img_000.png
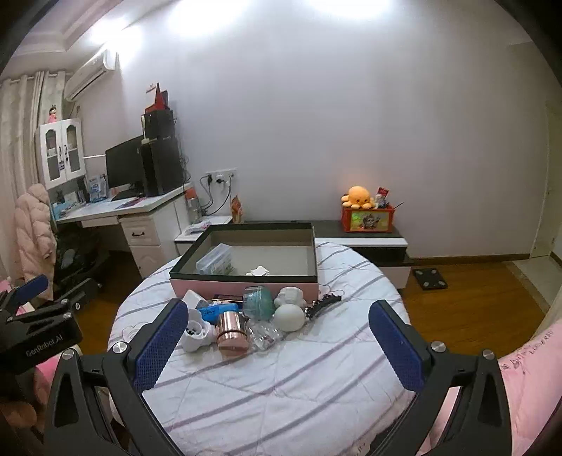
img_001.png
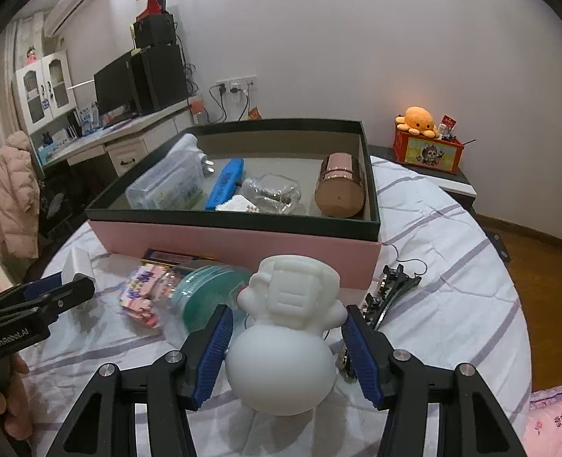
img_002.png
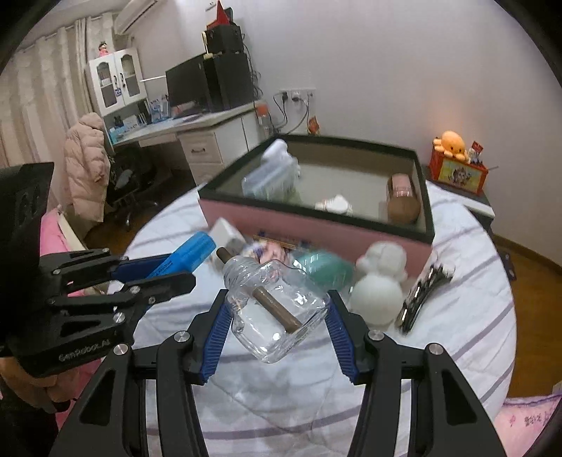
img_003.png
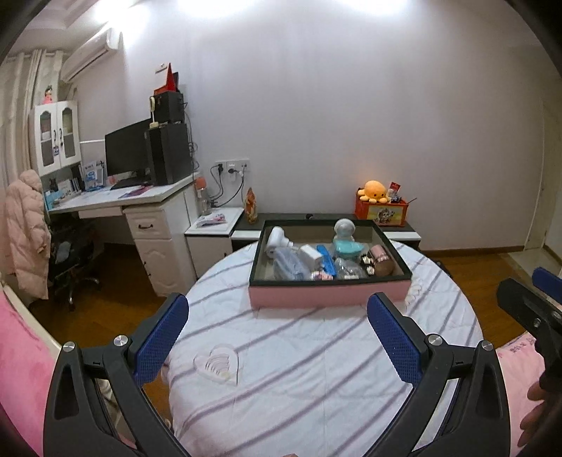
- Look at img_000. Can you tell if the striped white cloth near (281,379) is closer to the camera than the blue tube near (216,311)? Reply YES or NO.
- YES
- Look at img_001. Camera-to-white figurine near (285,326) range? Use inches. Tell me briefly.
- The white figurine near (285,326) sits about 3.5 in away.
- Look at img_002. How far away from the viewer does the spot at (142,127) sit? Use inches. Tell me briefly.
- Its depth is about 68.0 in.
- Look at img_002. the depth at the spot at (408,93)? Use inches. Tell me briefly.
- About 32.2 in.
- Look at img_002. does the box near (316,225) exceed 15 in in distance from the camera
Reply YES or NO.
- NO
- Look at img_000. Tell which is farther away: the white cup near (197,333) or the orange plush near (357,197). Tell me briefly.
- My answer is the orange plush.
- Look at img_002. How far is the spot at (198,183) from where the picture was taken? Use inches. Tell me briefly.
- The camera is 52.0 in from the spot at (198,183).
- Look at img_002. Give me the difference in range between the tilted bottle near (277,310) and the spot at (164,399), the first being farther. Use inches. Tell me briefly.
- The tilted bottle near (277,310) is 2.2 in farther back.
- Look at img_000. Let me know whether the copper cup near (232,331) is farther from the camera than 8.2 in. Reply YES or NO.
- YES
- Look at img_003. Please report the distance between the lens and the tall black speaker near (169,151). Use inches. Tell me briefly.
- I'd estimate 44.2 in.
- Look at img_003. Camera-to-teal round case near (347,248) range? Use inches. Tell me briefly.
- Roughly 17.5 in.
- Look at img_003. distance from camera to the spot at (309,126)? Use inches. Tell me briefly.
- About 50.4 in.
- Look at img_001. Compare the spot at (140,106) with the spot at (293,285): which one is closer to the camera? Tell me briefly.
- The spot at (293,285).
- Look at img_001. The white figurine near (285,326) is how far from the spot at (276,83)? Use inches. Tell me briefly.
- 51.6 in or so.
